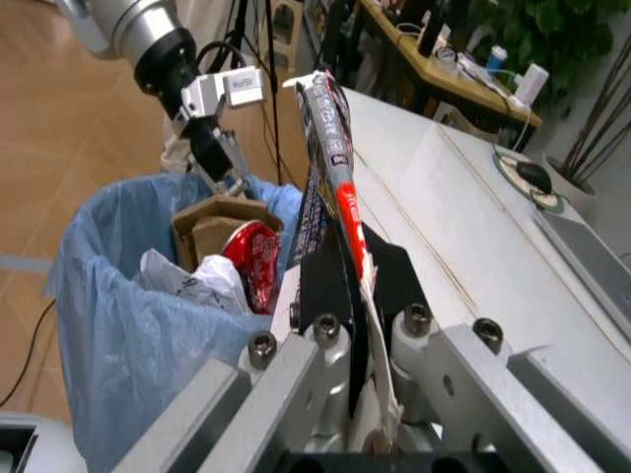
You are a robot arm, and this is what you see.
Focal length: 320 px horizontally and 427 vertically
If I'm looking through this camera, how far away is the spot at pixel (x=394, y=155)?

Close to 28 inches.

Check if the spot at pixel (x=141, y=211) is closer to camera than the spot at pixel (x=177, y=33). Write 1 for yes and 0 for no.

1

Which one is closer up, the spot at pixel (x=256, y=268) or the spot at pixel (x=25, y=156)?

Closer: the spot at pixel (x=256, y=268)

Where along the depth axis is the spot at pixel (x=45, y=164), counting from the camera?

Maybe 54 inches.

